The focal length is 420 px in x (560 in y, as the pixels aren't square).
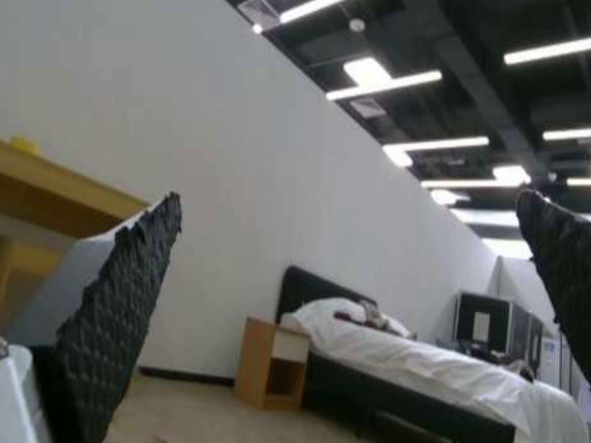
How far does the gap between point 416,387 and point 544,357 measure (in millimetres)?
4173

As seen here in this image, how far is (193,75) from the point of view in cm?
291.2

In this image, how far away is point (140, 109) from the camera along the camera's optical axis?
266.0 centimetres

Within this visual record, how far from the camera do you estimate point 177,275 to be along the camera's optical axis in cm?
286.0

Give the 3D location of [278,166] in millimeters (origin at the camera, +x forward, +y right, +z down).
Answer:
(3466, -138, -349)

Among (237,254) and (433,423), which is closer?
(433,423)

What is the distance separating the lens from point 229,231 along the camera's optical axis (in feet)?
10.335

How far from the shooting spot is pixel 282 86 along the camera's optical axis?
347.3 cm

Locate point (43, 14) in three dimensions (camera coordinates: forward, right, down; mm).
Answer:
(2281, -1352, -839)

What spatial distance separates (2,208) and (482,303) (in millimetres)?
5594

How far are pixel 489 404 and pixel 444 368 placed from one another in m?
0.295

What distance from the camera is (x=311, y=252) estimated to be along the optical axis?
3.774 meters

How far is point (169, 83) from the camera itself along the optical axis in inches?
109.79

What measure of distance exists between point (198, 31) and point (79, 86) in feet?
2.845

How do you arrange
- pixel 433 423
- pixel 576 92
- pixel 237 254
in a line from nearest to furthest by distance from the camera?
pixel 433 423
pixel 237 254
pixel 576 92

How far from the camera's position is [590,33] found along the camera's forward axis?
450.2 cm

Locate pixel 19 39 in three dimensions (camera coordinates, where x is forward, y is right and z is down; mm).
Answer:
(2211, -1434, -713)

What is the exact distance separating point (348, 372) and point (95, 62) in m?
2.191

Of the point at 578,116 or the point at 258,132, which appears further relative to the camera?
the point at 578,116

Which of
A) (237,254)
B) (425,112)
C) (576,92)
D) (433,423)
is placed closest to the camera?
(433,423)

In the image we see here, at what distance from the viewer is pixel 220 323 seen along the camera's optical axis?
310.7 cm

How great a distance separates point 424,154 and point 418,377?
5.592 m

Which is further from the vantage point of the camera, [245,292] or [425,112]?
[425,112]
